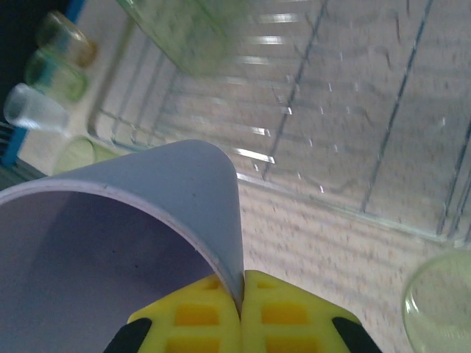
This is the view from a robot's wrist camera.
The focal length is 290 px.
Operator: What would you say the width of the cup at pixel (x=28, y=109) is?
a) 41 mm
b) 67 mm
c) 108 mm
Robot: b
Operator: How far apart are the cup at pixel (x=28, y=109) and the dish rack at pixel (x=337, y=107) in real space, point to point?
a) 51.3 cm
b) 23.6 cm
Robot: a
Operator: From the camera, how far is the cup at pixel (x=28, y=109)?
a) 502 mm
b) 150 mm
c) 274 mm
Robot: a
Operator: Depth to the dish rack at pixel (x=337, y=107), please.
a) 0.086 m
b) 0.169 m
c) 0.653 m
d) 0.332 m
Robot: d
